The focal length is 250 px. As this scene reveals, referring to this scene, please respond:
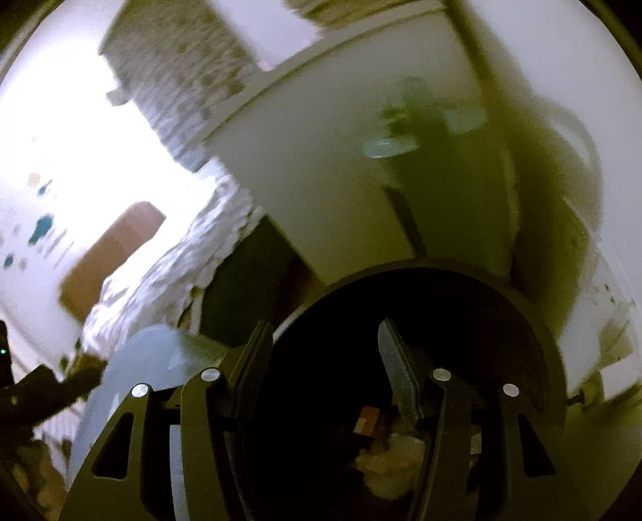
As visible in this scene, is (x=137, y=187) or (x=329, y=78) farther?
(x=137, y=187)

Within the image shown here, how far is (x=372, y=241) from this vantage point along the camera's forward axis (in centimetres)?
59.5

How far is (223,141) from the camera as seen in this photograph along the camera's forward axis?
18.57 inches

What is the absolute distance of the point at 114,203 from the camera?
2.01 metres

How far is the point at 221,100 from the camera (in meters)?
1.43

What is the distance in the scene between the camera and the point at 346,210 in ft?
1.79

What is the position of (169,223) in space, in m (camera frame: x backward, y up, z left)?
(-2.164, 0.444, 1.570)

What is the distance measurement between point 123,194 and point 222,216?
7.733ft

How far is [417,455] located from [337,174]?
20.24 inches

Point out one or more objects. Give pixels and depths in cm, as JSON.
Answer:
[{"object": "black trash bin", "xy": [521, 321], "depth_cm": 13.0}]

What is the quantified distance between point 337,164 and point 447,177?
0.28 m

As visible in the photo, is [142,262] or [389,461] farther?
[142,262]

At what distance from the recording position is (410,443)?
27.5 centimetres

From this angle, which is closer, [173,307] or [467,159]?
[467,159]

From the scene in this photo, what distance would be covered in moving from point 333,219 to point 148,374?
1.590 feet

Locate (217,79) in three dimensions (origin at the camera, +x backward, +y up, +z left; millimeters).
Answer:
(-1306, 1365, 775)

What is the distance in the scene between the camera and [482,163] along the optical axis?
21.6 cm

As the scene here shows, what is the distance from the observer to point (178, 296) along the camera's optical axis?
0.67 m
